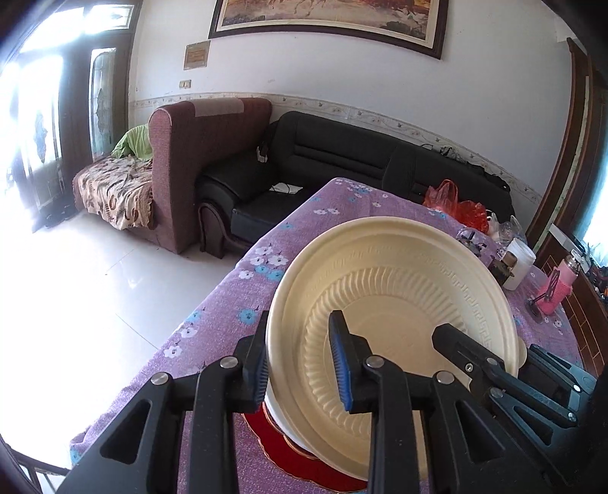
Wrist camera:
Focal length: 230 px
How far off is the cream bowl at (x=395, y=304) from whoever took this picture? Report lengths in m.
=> approx. 0.150m
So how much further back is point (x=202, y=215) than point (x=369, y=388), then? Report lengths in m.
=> approx. 1.243m
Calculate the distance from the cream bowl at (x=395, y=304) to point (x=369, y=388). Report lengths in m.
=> approx. 0.094m
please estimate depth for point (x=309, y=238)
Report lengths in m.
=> approx. 0.400m
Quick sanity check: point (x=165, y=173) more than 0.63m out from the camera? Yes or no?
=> yes
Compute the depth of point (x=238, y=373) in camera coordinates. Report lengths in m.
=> approx. 0.073m
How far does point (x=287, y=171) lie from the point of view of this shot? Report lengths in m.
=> approx. 1.477m
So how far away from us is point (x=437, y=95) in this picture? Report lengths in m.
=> approx. 1.150m
